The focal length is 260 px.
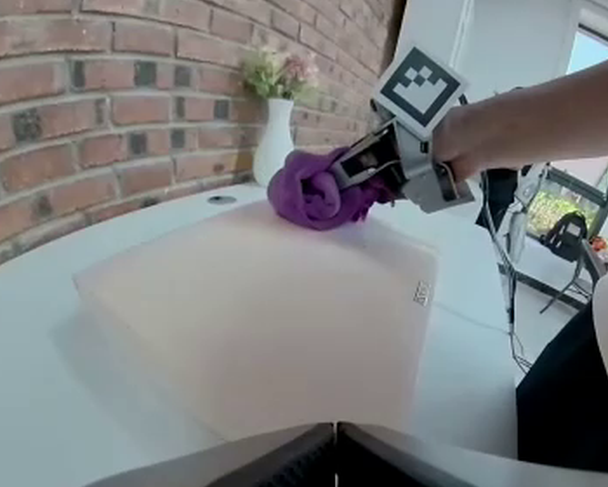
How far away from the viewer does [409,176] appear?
24.7 centimetres

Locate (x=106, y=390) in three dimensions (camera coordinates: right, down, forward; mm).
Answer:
(-151, 100, 155)

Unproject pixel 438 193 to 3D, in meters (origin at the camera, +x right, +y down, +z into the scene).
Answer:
(0.140, -0.056, 0.259)

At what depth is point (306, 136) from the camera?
0.905 meters

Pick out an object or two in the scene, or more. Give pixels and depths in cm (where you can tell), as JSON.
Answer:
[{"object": "board", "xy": [266, 317]}, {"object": "cloth", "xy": [306, 192], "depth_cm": 29.4}]

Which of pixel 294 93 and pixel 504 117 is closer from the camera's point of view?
pixel 504 117

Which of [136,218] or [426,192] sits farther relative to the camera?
[136,218]

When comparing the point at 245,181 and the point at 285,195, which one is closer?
the point at 285,195

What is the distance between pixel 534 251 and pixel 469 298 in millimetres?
2665

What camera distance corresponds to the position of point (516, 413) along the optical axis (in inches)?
6.24

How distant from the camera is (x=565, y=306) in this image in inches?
72.77

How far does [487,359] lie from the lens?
22.0cm

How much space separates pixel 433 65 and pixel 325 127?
0.840 metres

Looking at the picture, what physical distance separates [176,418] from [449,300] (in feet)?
1.102

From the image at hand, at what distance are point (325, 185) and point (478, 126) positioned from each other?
6.45 inches

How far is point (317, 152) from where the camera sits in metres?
0.999

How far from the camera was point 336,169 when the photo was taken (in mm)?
280

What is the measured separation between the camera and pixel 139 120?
0.426m
